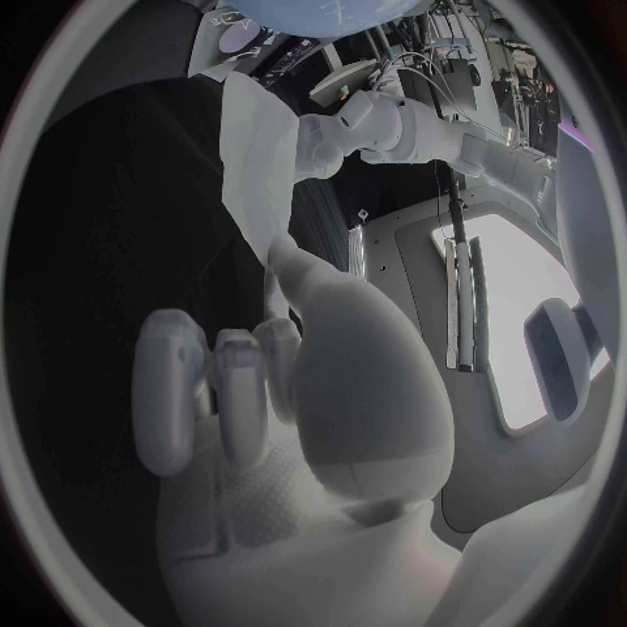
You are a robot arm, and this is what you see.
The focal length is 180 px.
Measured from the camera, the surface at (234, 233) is 64.4cm away.
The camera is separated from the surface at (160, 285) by 36.3cm.
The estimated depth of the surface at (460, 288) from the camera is 43.9cm.
